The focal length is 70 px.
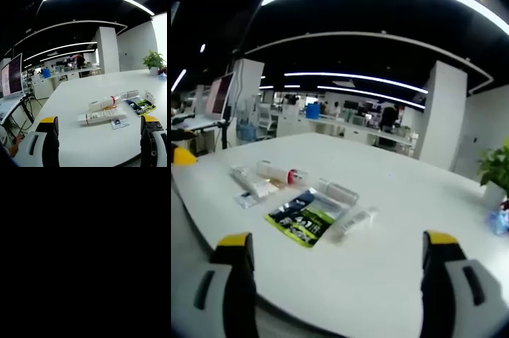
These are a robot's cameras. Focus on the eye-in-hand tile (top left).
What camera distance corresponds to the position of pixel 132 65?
2.547 meters

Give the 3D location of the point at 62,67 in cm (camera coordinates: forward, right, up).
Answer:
(472.0, -140.4, 104.2)

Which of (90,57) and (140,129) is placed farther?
(90,57)

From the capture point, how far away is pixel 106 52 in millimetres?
2590

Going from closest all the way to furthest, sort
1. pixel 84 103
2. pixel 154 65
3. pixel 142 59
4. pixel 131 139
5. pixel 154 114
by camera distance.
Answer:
pixel 131 139, pixel 154 114, pixel 84 103, pixel 154 65, pixel 142 59

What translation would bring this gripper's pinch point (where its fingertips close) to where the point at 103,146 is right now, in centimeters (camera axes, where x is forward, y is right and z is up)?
(2.7, 2.6, -12.5)

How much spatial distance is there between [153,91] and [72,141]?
0.560 metres

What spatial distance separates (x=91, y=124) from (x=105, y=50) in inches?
112.33

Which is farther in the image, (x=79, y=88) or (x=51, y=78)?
(x=51, y=78)

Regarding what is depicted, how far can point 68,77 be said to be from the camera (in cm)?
244.0

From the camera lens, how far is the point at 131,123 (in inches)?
7.58

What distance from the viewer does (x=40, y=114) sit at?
0.366 meters

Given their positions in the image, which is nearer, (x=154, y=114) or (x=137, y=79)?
(x=154, y=114)

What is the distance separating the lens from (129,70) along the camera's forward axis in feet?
9.046

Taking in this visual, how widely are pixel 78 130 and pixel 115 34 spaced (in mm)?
3319

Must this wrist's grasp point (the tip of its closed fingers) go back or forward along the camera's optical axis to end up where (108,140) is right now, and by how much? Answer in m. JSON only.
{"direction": "forward", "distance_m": 0.041}

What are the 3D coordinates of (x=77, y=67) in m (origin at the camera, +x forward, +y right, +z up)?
(4.095, -0.339, 0.925)

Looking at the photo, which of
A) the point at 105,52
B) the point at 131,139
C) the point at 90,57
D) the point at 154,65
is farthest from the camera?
the point at 90,57

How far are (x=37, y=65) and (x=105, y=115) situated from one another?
6574 mm

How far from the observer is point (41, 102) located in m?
2.282

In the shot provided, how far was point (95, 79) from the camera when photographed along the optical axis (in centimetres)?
91.5

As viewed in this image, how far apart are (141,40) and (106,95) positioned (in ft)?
9.236

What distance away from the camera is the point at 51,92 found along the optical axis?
257.3 cm

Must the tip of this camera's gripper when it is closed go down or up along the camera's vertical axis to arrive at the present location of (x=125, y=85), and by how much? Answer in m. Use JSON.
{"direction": "up", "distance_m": 0.042}

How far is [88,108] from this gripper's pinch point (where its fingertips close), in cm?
25.1

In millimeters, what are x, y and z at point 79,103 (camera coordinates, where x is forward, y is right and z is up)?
(429, -26, -118)

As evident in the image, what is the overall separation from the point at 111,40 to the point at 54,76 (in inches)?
101.65
